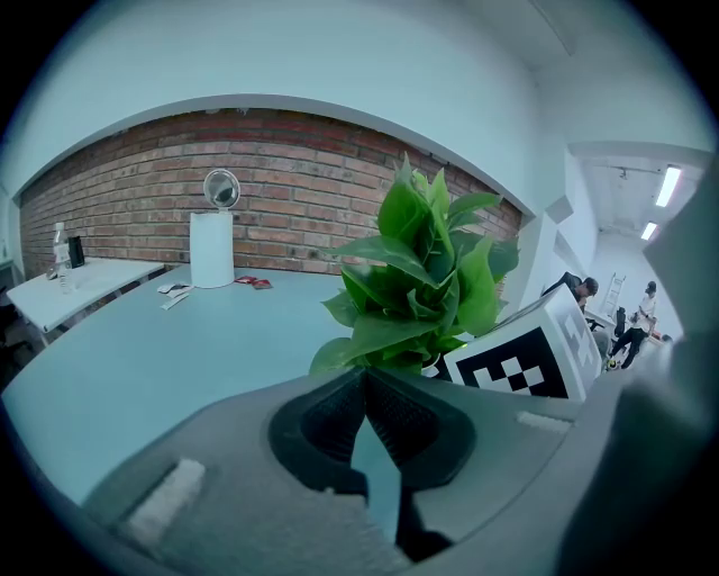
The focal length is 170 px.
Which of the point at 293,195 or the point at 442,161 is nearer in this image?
the point at 293,195

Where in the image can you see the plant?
(421, 281)

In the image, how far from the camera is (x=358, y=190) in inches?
25.71

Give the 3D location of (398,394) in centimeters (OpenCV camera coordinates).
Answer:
(1.8, 5.4, 7.4)

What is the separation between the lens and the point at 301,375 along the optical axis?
221 millimetres

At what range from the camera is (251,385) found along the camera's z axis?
0.595 feet

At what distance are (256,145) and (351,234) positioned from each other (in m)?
0.53

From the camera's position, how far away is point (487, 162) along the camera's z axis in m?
0.63

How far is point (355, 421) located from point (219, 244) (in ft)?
1.77

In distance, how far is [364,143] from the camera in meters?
0.59

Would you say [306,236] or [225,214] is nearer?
[225,214]

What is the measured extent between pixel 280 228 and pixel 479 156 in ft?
3.24

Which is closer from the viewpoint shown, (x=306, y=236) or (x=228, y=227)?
(x=228, y=227)

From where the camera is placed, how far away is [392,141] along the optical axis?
23.98 inches

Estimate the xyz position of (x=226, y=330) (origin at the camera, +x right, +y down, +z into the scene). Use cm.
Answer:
(-25.2, 8.4, 26.5)

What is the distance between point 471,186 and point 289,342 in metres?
1.13

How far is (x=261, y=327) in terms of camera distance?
0.30m

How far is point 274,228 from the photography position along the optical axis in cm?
61.2
